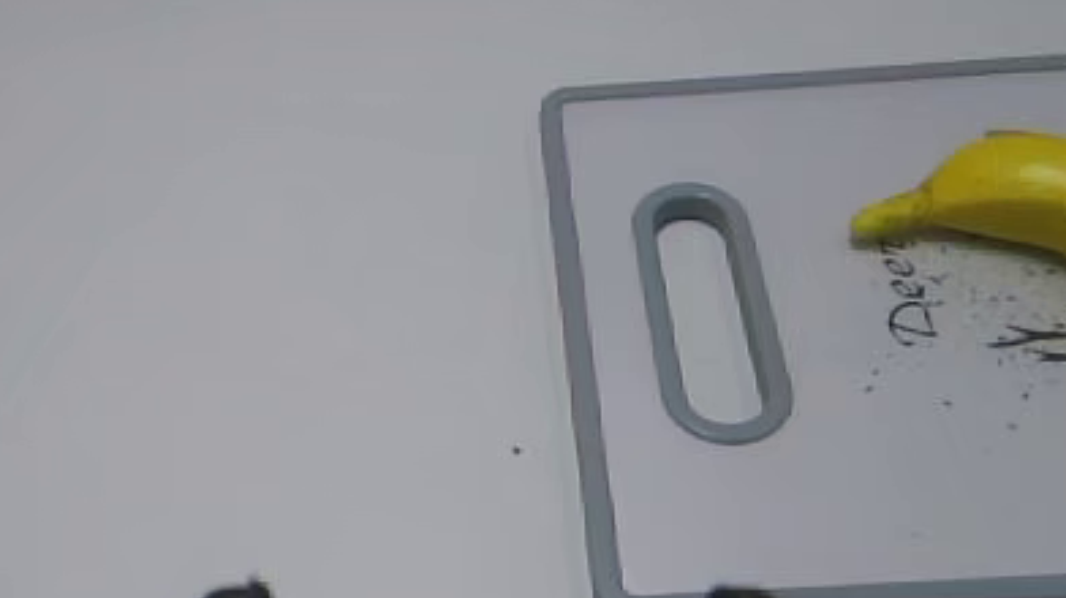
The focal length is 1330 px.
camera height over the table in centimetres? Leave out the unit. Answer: 34.0
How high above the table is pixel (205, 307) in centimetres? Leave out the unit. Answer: 0.0
